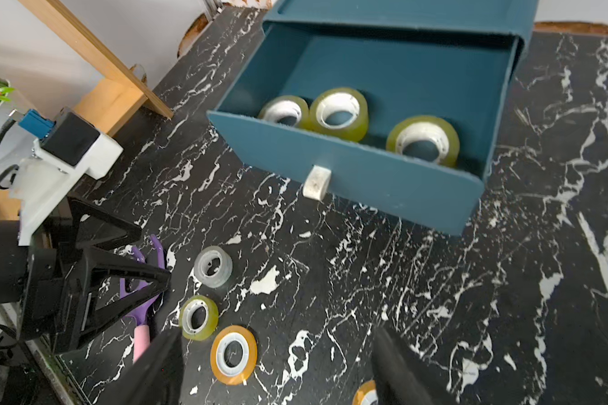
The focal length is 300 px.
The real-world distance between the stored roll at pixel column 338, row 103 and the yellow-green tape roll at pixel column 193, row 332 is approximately 29 centimetres.
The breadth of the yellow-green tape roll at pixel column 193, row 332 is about 5 centimetres.
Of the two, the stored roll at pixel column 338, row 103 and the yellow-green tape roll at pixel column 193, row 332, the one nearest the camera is the stored roll.
